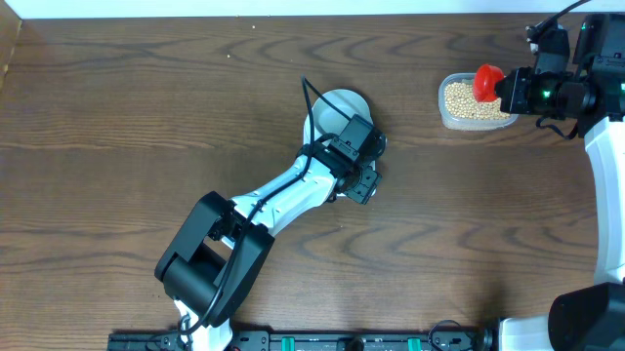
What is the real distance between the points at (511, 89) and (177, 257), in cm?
50.4
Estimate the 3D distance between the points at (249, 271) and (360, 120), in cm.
32.6
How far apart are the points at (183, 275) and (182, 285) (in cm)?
1.1
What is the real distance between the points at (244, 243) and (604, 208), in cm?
37.4
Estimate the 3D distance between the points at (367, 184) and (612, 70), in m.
0.403
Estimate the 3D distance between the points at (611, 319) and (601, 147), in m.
0.180
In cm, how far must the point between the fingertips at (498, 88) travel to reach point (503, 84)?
2.3
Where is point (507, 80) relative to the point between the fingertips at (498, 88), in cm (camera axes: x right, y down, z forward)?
0.0, -0.6, -3.4
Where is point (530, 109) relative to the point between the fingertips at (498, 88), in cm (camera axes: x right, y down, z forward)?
1.0, 4.9, -8.9
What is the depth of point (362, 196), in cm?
80.5
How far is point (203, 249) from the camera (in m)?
0.505
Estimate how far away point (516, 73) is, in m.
0.628
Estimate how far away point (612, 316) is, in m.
0.397
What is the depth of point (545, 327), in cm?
54.7
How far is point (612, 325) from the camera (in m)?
0.406
